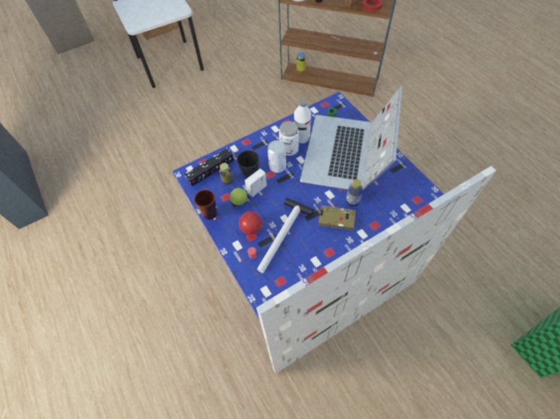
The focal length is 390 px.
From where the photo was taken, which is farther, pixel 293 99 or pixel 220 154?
pixel 293 99

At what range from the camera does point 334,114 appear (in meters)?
1.669

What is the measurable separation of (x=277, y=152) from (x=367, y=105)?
1.476 metres

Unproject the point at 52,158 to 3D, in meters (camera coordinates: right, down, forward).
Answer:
(-1.474, -0.331, 2.530)

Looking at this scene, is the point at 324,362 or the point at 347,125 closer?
the point at 347,125

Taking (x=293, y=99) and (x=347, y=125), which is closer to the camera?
(x=347, y=125)

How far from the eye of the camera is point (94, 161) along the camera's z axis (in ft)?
8.223

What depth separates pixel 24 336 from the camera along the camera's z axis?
1.944 m

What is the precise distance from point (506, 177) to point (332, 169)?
4.630 feet

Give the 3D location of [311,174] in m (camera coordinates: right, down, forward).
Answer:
(0.121, -0.136, 1.516)

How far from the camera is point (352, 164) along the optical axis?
1.532 metres

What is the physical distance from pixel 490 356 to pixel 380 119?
122.3 cm

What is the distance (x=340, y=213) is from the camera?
141.0 cm

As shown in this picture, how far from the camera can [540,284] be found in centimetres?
200.1

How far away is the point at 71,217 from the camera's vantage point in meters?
2.294

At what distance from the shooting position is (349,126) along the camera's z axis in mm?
1635

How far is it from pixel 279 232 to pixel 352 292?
337 millimetres
